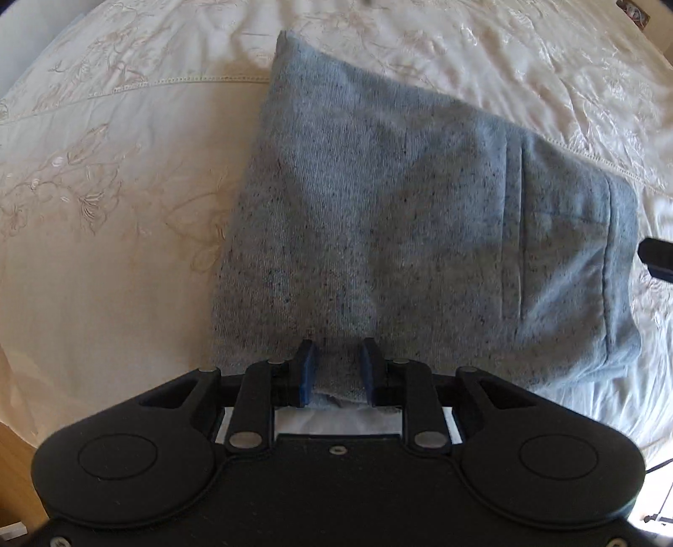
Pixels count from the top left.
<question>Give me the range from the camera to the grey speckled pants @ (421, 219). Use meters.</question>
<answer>~0.16 m.</answer>
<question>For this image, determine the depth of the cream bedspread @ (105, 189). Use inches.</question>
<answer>~8 in.</answer>
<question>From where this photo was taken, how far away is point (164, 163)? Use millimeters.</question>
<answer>~206 mm.</answer>
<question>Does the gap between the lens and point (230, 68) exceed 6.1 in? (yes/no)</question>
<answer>Yes.</answer>
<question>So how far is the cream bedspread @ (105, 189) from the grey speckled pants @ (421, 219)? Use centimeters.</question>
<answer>~24 cm.</answer>
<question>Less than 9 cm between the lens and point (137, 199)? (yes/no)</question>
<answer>No.</answer>
